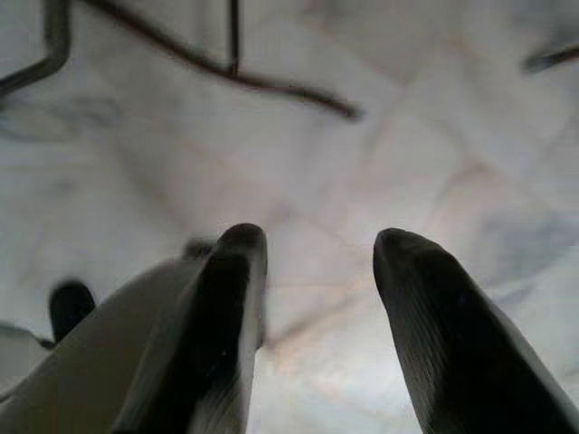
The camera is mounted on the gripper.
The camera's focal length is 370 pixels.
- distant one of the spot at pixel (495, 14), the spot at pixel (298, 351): the spot at pixel (495, 14)
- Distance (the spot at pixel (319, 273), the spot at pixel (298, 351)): 0.141 metres
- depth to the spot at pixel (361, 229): 0.641 metres
